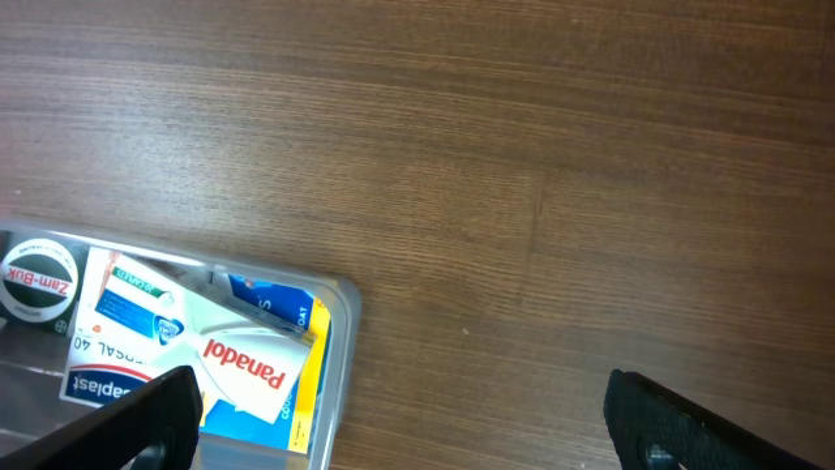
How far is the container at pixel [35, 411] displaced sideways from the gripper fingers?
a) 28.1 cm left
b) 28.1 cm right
a)

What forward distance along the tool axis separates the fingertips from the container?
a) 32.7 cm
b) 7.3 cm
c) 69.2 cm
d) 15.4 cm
d)

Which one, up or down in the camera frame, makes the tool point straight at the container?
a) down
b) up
a)

